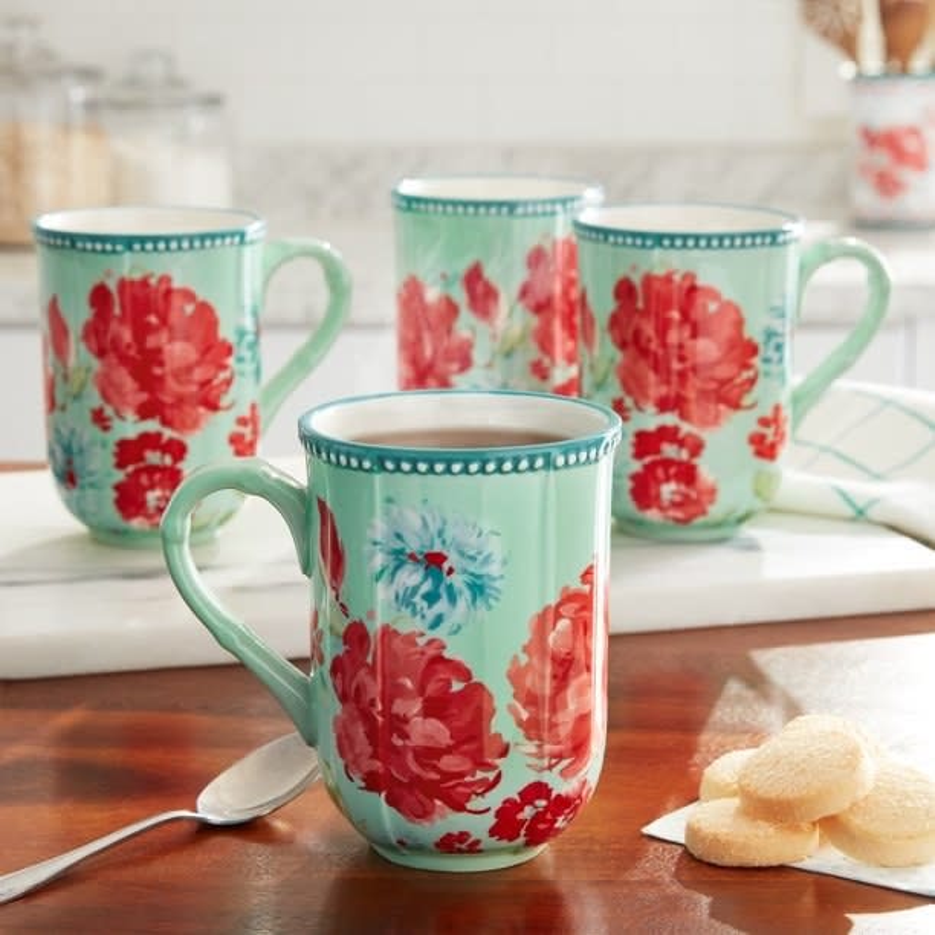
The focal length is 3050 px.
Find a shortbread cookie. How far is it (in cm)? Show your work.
Position in the image: (744, 836)
Edges: (685, 828), (816, 847)
Span in the image = sqrt((816 - 685)**2 + (847 - 828)**2) = 132 px
True span ~ 3.9 cm
Depth = focal length * true span / span in the image = 3050 * 3.9 / 132 = 90.1 cm
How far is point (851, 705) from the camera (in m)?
1.04
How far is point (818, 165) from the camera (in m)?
2.56
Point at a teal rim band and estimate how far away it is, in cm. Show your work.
Position in the image: (462, 457)
Edges: (306, 448), (614, 448)
Span in the image = 614 - 306 = 308 px
True span ~ 8.9 cm
Depth = focal length * true span / span in the image = 3050 * 8.9 / 308 = 88.1 cm
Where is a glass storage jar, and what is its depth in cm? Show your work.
Position in the image: (165, 136)
Edges: (132, 60), (205, 205)
Span in the image = sqrt((205 - 132)**2 + (205 - 60)**2) = 162 px
True span ~ 12.4 cm
Depth = focal length * true span / span in the image = 3050 * 12.4 / 162 = 233.5 cm
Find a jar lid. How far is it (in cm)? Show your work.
Position in the image: (153, 86)
Edges: (101, 89), (222, 98)
Span in the image = sqrt((222 - 101)**2 + (98 - 89)**2) = 121 px
True span ~ 9.7 cm
Depth = focal length * true span / span in the image = 3050 * 9.7 / 121 = 244.5 cm
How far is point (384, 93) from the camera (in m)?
2.52
